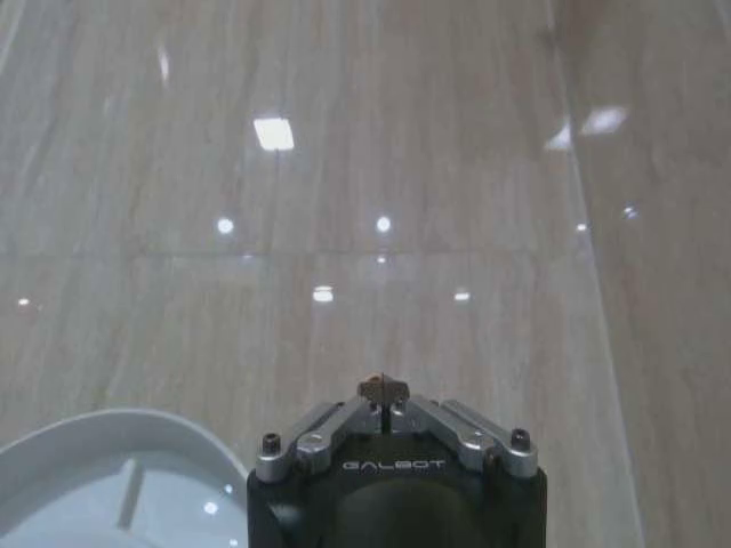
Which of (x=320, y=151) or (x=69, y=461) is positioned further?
(x=320, y=151)

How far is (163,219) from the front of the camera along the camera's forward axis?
22.68 inches

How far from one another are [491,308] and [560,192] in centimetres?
18.6

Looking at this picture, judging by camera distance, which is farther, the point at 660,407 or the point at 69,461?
the point at 660,407

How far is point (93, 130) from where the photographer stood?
63.1 cm

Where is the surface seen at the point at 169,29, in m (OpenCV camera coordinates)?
(-0.384, -0.359, 0.696)

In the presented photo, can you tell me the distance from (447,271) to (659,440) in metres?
0.29

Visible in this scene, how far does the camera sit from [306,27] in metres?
0.68

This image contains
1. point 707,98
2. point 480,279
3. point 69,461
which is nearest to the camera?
point 69,461

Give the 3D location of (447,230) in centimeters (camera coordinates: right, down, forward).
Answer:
(11.6, -5.6, 55.4)

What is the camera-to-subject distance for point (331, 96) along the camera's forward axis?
0.64 m

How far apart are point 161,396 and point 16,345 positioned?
0.23m

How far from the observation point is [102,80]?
2.183 feet

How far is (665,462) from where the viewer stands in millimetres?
399

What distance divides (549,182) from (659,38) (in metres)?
0.19

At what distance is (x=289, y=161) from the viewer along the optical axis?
601 mm

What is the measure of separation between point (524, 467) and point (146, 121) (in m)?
0.72

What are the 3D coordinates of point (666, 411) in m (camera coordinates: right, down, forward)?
(0.324, 0.109, 0.397)

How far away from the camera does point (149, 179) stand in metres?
0.60

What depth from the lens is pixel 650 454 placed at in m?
0.42

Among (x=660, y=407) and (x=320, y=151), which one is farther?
(x=320, y=151)

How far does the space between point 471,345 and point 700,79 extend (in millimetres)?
314

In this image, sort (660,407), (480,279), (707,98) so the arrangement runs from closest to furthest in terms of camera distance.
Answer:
(707,98)
(660,407)
(480,279)
